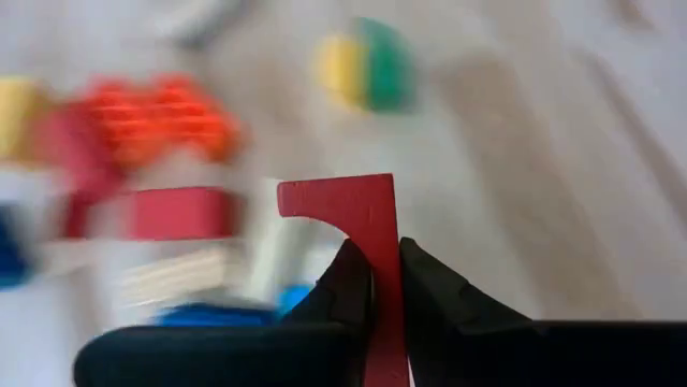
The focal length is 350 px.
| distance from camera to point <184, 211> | 8.3 inches. |
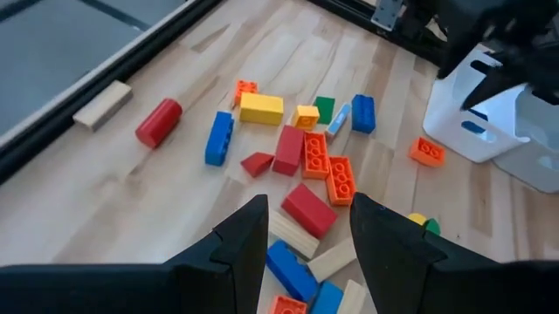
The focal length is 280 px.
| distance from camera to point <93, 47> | 60.2 inches. |
